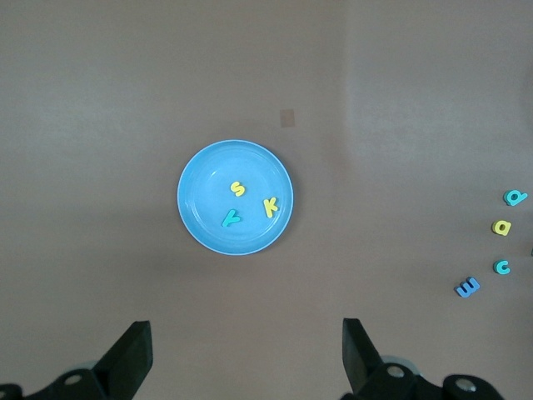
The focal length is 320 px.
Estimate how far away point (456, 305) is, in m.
0.58
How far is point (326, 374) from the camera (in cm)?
60.7
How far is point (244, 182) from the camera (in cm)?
56.5
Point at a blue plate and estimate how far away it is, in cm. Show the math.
Pixel: (234, 222)
Edges: (177, 197), (292, 197)
Size in pixels = 292 − 177 = 115 px
Real size ≈ 19.7 cm
Depth = focal length × real size / size in pixels = 320 × 19.7 / 115 = 54.8 cm
